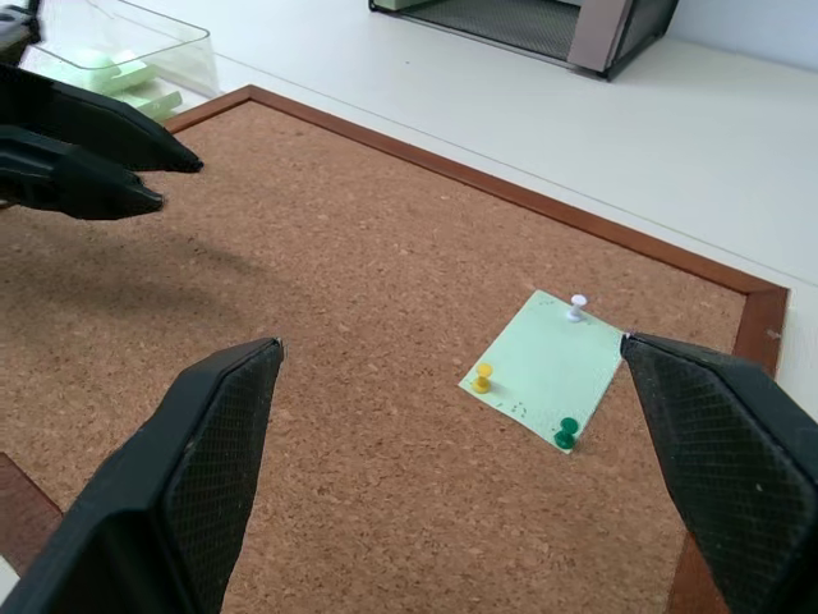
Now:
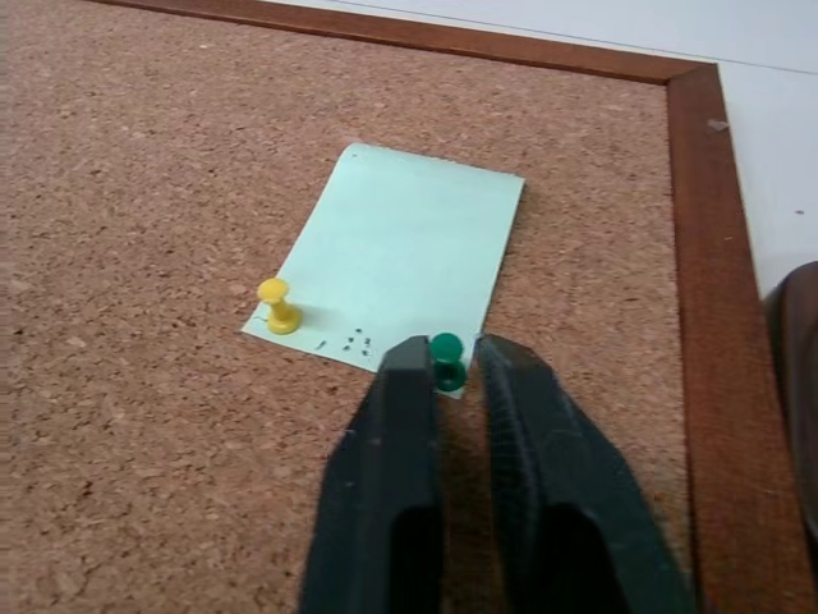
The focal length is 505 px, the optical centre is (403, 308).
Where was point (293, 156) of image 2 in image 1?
[492, 288]
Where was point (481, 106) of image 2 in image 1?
[614, 282]
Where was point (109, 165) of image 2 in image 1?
[387, 267]
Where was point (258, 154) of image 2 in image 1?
[472, 281]
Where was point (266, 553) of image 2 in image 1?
[462, 496]
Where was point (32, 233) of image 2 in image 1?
[348, 299]
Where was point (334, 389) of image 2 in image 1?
[503, 430]
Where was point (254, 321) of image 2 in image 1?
[464, 382]
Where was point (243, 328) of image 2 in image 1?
[458, 384]
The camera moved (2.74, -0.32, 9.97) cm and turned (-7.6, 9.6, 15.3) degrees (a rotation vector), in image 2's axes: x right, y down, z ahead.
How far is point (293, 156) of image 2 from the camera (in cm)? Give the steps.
Match in image 1: (492, 288)
Lens distortion: small
Without the rotation = (492, 288) rotated by (7.6, -9.6, -15.3) degrees = (391, 210)
Parallax in x = 391 - 293 = 98 px
Pixels from centre = 391 - 403 = -12 px
Depth = (focal length · move right - pixels from centre · move ahead) / parallax = (505 · 2.74 - (-12) · 9.97) / 98 = (1383.7 - (-119.64)) / 98 = 1503.34 / 98 = 15.3 cm
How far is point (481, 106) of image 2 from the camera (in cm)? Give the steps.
Match in image 1: (614, 282)
Lens distortion: small
Without the rotation = (614, 282) rotated by (7.6, -9.6, -15.3) degrees = (502, 175)
Parallax in y = 175 - 106 = 69 px
Pixels from centre = 175 - 308 = -133 px
Depth = (focal length · move down - pixels from centre · move ahead) / parallax = (505 · (-0.32) - (-133) · 9.97) / 69 = (-161.6 - (-1326.01)) / 69 = 1164.41 / 69 = 16.9 cm
